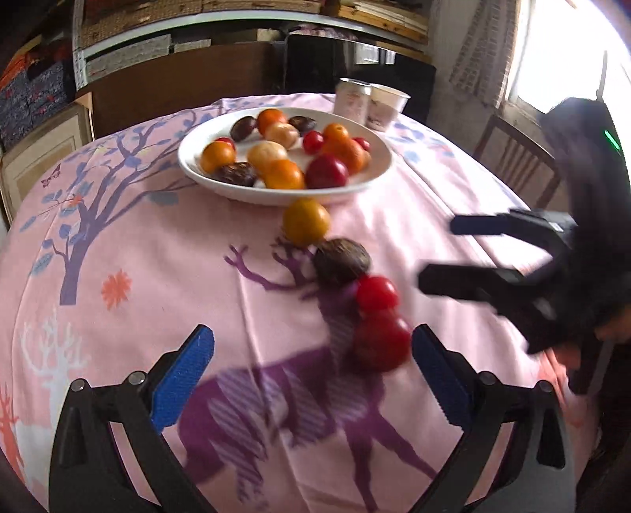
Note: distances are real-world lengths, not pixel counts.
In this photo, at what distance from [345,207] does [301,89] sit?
3.188ft

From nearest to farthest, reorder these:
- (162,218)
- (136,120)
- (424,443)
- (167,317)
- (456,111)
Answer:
(424,443)
(167,317)
(162,218)
(136,120)
(456,111)

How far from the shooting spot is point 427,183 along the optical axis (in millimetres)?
294

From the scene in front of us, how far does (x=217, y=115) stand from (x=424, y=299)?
1.450ft

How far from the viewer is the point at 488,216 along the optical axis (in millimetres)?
156

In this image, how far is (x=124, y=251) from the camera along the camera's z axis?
0.17m

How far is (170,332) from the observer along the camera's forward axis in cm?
13.8

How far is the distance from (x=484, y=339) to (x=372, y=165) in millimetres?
224

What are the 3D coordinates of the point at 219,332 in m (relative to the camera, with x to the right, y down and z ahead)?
(-0.060, 0.046, 0.144)

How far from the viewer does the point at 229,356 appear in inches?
5.34

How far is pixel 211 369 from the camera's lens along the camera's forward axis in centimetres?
12.8

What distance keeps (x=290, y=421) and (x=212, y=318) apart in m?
0.08

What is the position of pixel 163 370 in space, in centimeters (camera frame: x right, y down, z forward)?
(-5.4, 4.0, 7.0)

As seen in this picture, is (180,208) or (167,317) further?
(180,208)

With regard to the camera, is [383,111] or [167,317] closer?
[167,317]

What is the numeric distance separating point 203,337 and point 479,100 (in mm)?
1613

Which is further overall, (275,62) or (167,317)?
(275,62)

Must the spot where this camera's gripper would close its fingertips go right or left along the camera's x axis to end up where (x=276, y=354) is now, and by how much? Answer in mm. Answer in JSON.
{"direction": "left", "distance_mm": 22}

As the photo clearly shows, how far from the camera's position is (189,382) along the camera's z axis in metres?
0.08

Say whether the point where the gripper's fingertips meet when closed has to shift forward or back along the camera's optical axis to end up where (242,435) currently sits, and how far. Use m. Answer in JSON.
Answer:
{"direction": "back", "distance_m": 0.024}

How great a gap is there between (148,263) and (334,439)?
0.19 meters

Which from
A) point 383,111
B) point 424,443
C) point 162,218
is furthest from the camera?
point 383,111

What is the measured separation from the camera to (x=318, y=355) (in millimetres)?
144

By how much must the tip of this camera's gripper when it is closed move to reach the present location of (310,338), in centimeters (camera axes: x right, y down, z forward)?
(0.0, 1.5, 2.0)

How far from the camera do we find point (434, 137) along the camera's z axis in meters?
0.41

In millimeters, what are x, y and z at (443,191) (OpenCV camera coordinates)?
(179, -94, 288)

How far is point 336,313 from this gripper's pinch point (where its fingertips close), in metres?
0.04
